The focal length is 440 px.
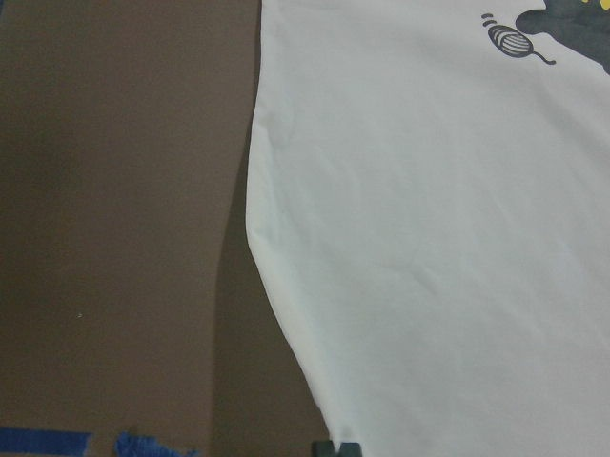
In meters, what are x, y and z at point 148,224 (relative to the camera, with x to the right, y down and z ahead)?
(-0.080, -0.004, 0.225)

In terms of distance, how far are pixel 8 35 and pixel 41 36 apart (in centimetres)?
1.7

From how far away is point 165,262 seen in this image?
222mm

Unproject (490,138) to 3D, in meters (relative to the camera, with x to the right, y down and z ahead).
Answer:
(0.114, -0.057, 0.273)

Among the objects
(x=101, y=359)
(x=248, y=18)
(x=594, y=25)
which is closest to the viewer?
(x=101, y=359)

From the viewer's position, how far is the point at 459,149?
26.8 cm

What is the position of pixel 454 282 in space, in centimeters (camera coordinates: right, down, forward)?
(8.3, 2.8, 24.7)

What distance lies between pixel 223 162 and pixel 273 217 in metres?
0.041

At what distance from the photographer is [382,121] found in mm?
263

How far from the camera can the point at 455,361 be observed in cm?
23.6

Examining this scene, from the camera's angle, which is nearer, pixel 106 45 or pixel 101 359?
pixel 101 359

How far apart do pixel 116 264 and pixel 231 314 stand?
61 mm

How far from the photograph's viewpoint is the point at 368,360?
22.8 centimetres

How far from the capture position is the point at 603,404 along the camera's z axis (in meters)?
0.244

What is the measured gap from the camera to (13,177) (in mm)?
219

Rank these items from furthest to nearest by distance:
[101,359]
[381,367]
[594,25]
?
1. [594,25]
2. [381,367]
3. [101,359]

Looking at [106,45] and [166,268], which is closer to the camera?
[166,268]

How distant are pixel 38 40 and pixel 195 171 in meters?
0.112

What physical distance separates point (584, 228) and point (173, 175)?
0.244 m

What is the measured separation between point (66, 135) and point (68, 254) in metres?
0.063

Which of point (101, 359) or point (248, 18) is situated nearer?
point (101, 359)

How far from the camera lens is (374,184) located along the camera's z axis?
252 mm

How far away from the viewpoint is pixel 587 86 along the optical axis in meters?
0.297
